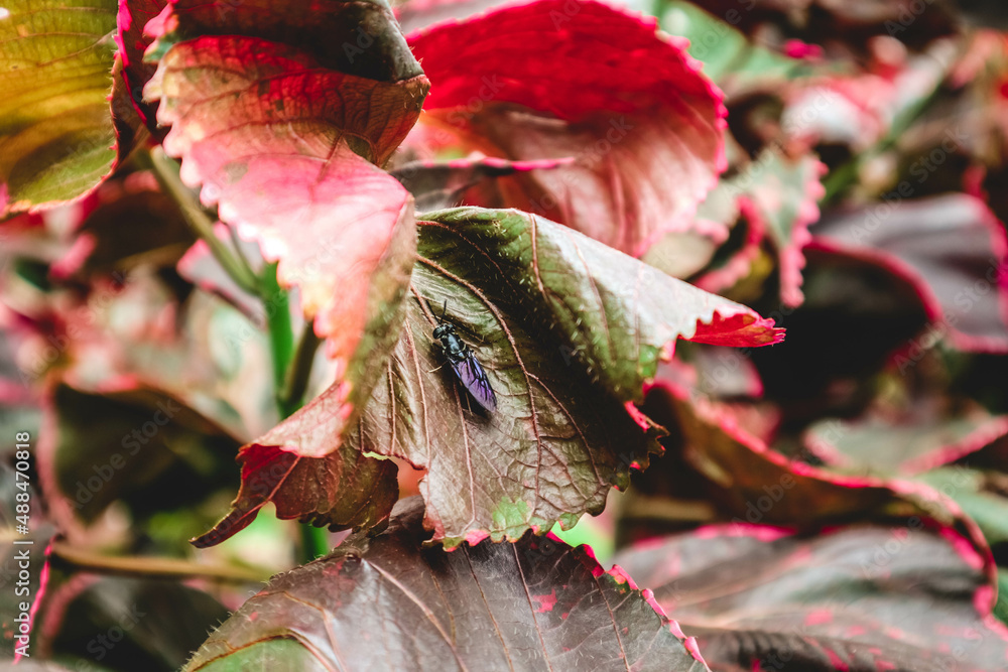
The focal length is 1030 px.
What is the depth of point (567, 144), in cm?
19.9
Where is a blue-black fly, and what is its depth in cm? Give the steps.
Pixel: (465, 363)
Opposite edges: (435, 315), (493, 411)
Apparent size = √((493 − 435)² + (411 − 315)²) = 112 px
Actual size ≈ 1.7 cm
Distance from the camera = focal length × actual size ÷ apparent size = 1030 × 1.7 ÷ 112 = 15.6 cm
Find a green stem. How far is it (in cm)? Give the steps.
Pixel: (279, 332)
Opposite edges: (271, 264), (287, 415)
Apparent size = √((287 − 271)² + (415 − 264)²) = 152 px
Actual size ≈ 3.0 cm
Distance from the camera = focal length × actual size ÷ apparent size = 1030 × 3.0 ÷ 152 = 20.3 cm
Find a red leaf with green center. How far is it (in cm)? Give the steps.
Pixel: (534, 366)
Opposite edges: (284, 495), (687, 285)
Apparent size = √((687 − 284)² + (495 − 285)²) = 454 px
Actual size ≈ 6.6 cm
Distance from the camera = focal length × actual size ÷ apparent size = 1030 × 6.6 ÷ 454 = 15.0 cm
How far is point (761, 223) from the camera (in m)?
0.278
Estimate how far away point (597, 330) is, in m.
0.144
